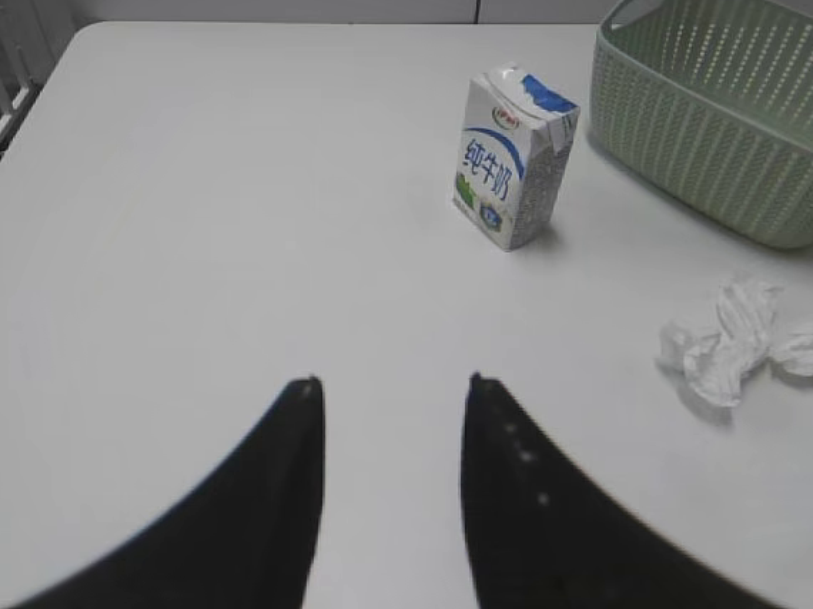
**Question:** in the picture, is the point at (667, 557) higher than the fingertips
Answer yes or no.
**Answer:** no

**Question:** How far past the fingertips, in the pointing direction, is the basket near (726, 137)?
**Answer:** 35.2 cm

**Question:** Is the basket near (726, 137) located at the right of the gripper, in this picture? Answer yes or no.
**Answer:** yes

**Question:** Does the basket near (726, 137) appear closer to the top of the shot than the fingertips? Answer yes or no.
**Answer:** yes

